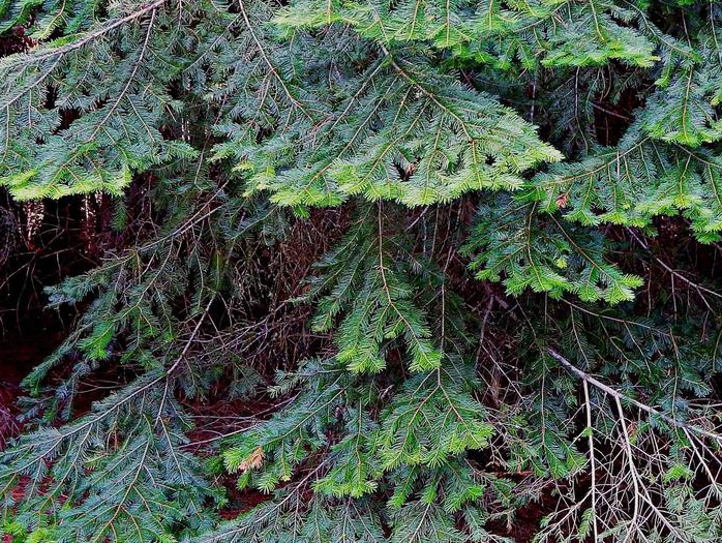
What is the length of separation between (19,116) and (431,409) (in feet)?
6.66

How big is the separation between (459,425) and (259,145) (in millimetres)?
1441

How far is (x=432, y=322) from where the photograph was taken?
3466mm

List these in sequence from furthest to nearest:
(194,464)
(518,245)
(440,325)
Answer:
(194,464), (440,325), (518,245)

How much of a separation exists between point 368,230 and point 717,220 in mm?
1604

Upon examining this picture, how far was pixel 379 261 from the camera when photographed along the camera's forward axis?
334 cm

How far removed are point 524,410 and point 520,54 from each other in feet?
5.72

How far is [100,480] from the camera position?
4035 mm

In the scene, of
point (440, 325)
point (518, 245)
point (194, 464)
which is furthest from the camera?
point (194, 464)

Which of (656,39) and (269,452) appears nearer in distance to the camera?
(656,39)

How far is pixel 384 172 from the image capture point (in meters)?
2.49

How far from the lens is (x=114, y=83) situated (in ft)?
10.5

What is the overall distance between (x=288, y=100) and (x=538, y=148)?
4.31ft

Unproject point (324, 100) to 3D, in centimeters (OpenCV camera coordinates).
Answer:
(-15, -75, 325)

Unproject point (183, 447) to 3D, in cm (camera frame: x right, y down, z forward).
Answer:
(-106, 109, 453)

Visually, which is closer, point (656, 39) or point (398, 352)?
point (656, 39)

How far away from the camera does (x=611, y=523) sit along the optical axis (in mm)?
3425

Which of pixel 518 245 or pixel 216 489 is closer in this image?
pixel 518 245

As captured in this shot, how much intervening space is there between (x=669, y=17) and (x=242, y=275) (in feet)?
9.57

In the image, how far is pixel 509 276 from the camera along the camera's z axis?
2.83 m

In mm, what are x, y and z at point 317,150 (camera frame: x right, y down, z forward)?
(-153, -453, 2775)

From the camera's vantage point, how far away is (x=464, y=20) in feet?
8.30

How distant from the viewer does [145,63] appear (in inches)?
130
